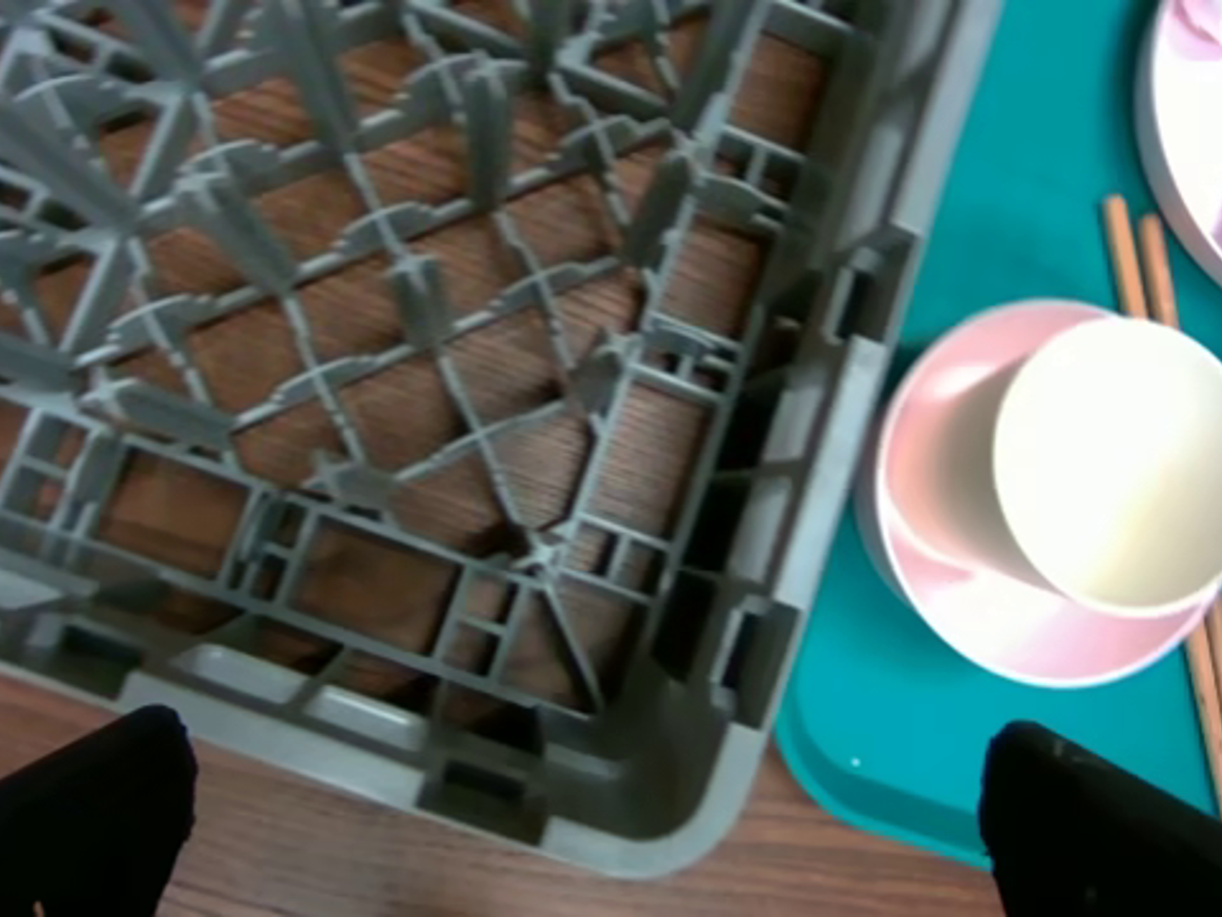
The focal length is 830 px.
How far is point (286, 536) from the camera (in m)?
0.271
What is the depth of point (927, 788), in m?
0.292
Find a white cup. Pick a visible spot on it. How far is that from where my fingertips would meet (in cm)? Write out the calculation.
Where the fingertips would meet: pixel (582, 755), depth ≈ 9.5 cm
White cup: pixel (1093, 467), depth ≈ 21.5 cm
Ahead = object depth - fingertip depth = 21.5 - 9.5 = 12.0 cm
Right of the fingertips ≈ 13.2 cm
Down from the fingertips ≈ -3.2 cm
Total distance = √(ahead² + right² + down²) = √(12.0² + 13.2² + (-3.2)²) = 18.1 cm
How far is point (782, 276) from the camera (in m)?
0.268
